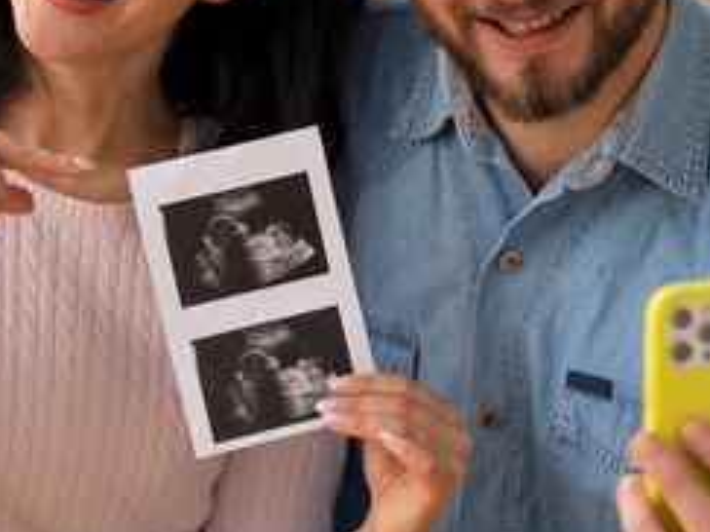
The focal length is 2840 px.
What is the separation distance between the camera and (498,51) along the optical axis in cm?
206

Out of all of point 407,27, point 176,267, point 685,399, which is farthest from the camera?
point 407,27

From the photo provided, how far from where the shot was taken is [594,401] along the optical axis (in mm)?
2079

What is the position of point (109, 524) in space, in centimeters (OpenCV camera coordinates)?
(-19, 20, 225)

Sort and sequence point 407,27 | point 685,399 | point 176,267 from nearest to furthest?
point 685,399 → point 176,267 → point 407,27

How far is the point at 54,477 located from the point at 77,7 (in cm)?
37

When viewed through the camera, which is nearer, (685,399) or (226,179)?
(685,399)

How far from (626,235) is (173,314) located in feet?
1.23

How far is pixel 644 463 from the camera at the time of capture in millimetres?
1450

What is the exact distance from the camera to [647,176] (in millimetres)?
2080

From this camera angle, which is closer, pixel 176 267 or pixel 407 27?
pixel 176 267

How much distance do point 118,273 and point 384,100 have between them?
253 mm

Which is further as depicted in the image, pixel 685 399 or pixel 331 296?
pixel 331 296

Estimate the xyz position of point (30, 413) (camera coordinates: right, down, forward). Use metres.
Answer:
(-0.25, 0.12, 2.23)

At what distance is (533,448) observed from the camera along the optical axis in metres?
2.11

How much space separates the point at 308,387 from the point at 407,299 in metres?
0.26

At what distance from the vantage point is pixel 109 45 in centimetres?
221

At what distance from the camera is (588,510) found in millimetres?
2088

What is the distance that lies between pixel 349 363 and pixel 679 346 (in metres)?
0.50

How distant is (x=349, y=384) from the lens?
1.92 m

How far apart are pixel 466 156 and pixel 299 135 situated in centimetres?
28

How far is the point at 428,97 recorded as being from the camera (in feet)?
7.28

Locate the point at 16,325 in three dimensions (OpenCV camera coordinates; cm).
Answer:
(-27, 5, 224)
